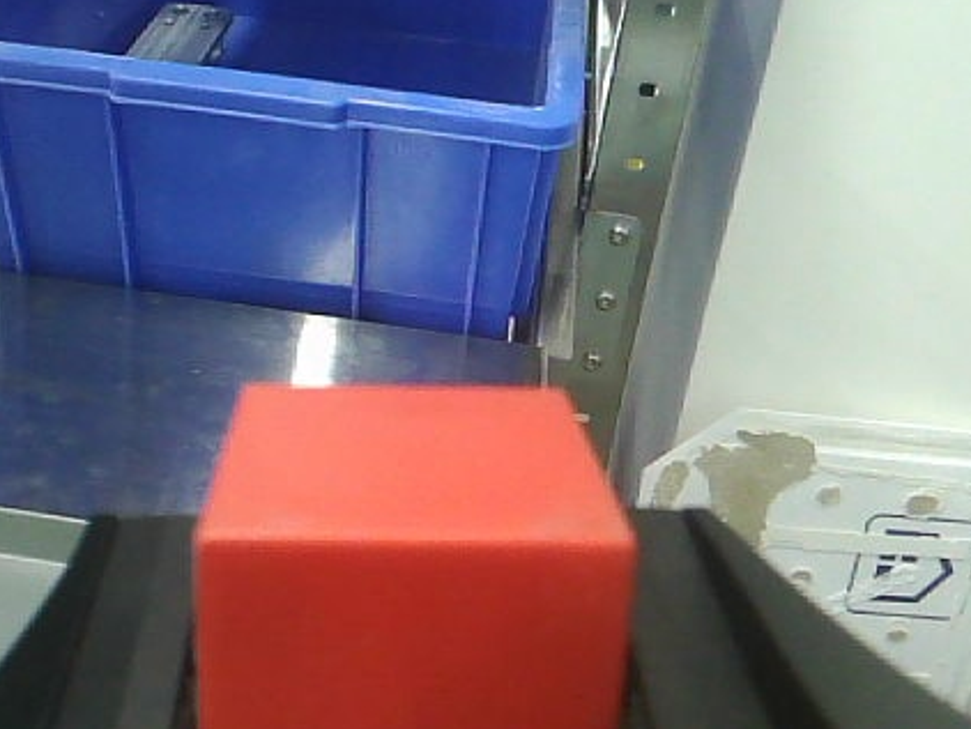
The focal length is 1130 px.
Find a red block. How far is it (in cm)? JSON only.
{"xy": [415, 550], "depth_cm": 8.2}
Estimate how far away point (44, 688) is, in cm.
8.5
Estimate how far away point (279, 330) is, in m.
0.630
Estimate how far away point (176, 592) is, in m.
0.097
